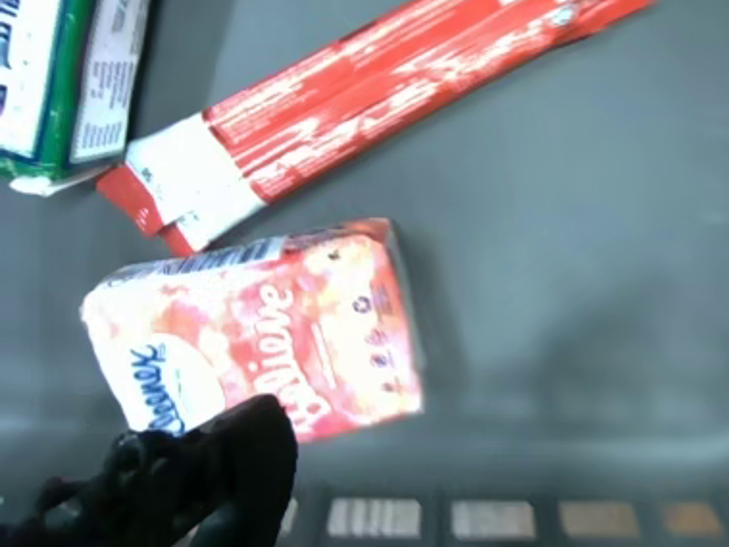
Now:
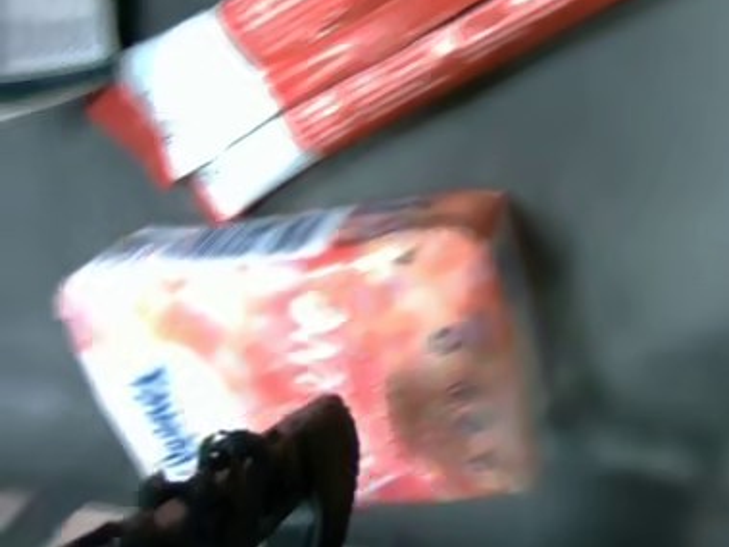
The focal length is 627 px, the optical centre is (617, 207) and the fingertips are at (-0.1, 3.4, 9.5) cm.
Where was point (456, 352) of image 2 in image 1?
[368, 312]
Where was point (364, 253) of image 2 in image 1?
[306, 255]
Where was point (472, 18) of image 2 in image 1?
[368, 114]
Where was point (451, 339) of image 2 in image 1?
[364, 304]
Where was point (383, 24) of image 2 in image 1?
[314, 119]
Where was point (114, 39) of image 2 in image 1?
[125, 137]
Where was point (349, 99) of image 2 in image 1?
[290, 164]
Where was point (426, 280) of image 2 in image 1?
[347, 267]
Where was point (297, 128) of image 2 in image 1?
[255, 184]
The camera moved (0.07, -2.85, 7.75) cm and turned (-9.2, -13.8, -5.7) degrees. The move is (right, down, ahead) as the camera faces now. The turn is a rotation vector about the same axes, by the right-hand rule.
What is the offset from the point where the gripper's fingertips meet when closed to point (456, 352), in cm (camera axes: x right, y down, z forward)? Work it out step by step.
In image 1: (368, 312)
Lens distortion: small
With the camera's turn undone = (368, 312) rotated by (9.2, 13.8, 5.7) degrees = (529, 191)
Shift in y = 191 − 352 = -161 px
Pixels from centre = 191 − 207 = -16 px
Depth = (focal length × move down − pixels from centre × move ahead) ÷ shift = (627 × (-2.85) − (-16) × 7.75) ÷ (-161) = (-1786.95 − (-124)) ÷ (-161) = -1662.95 ÷ (-161) = 10.3 cm
Right of the camera = (x − centre x) × depth ÷ focal length = (456 − 617) × 10.3 ÷ 627 = -2.6 cm
Down from the camera = (y − centre y) × depth ÷ focal length = (352 − 207) × 10.3 ÷ 627 = 2.4 cm
Offset = (right, down, depth) − fingertips = (-2.6, 2.4, 10.3) − (-0.1, 3.4, 9.5) = (-2.5, -1.0, 0.8) cm
Would closing now pinch that exact spot? maybe
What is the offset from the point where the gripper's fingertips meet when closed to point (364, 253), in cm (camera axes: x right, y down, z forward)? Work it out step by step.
In image 1: (306, 255)
Lens distortion: small
With the camera's turn undone = (306, 255) rotated by (9.2, 13.8, 5.7) degrees = (478, 132)
Shift in y = 132 − 253 = -121 px
Pixels from centre = 132 − 207 = -75 px
Depth = (focal length × move down − pixels from centre × move ahead) ÷ shift = (627 × (-2.85) − (-75) × 7.75) ÷ (-121) = (-1786.95 − (-581.25)) ÷ (-121) = -1205.7 ÷ (-121) = 10.0 cm
Right of the camera = (x − centre x) × depth ÷ focal length = (364 − 617) × 10.0 ÷ 627 = -4.0 cm
Down from the camera = (y − centre y) × depth ÷ focal length = (253 − 207) × 10.0 ÷ 627 = 0.7 cm
Offset = (right, down, depth) − fingertips = (-4.0, 0.7, 10.0) − (-0.1, 3.4, 9.5) = (-3.9, -2.7, 0.5) cm
Would closing now pinch that exact spot? no
